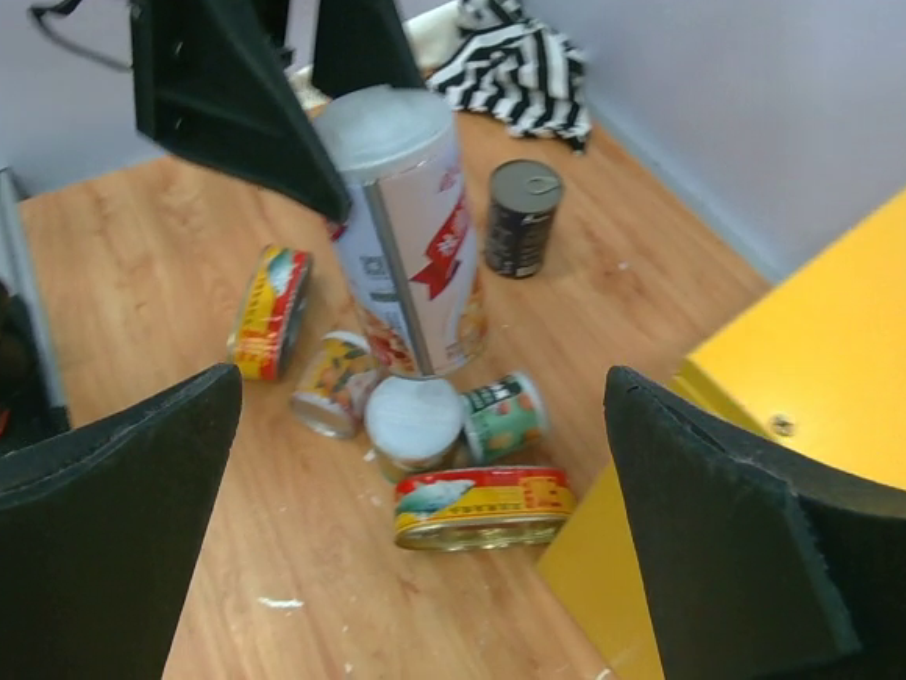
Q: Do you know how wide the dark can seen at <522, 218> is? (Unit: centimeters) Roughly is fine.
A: It measures about 7 centimeters.
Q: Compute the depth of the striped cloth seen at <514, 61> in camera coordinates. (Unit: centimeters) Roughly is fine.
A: It's about 83 centimeters away.
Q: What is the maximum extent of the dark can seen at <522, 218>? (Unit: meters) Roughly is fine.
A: Estimated 0.13 meters.
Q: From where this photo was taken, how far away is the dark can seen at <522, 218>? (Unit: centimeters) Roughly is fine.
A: That's 59 centimeters.
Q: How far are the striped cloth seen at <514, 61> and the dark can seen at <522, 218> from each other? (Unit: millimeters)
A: About 342 millimeters, straight-line.
